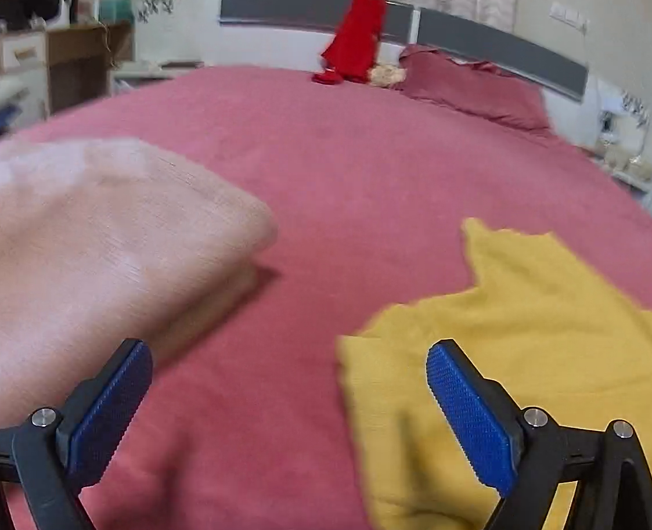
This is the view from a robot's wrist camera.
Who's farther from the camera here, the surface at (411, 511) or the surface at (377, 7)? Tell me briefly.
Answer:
The surface at (377, 7), by depth.
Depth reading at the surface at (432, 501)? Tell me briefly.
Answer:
Somewhere near 11.9 cm.
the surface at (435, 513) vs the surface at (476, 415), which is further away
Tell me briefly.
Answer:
the surface at (435, 513)
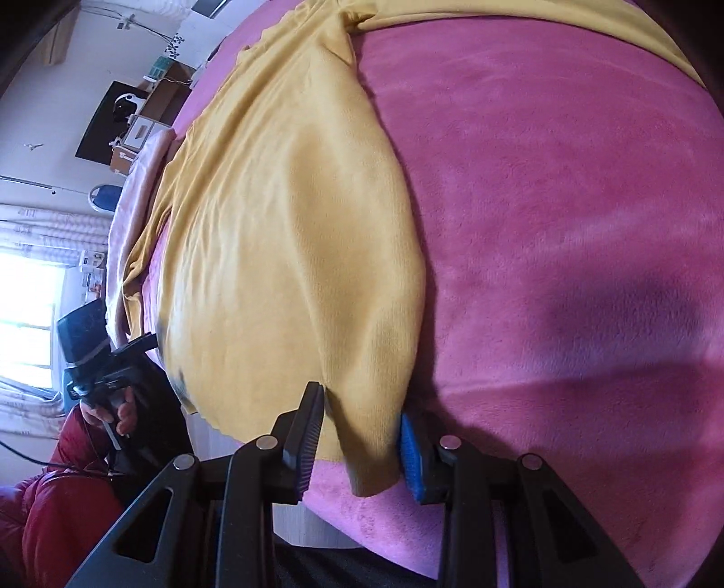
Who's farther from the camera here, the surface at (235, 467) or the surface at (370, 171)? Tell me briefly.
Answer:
The surface at (370, 171), by depth.
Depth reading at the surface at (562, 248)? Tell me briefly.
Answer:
Somewhere near 7.2 cm.
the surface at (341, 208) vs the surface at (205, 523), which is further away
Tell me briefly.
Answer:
the surface at (341, 208)
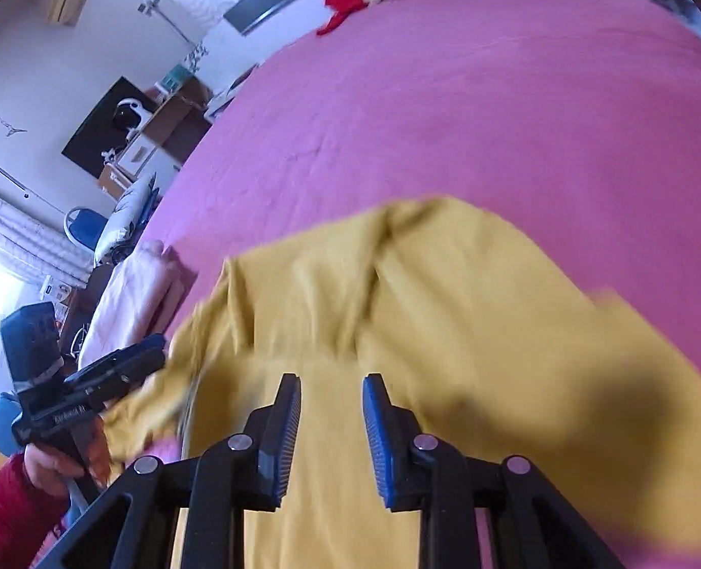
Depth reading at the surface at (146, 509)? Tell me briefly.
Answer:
Somewhere near 4.8 cm.
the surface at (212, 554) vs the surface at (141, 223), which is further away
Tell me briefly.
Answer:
the surface at (141, 223)
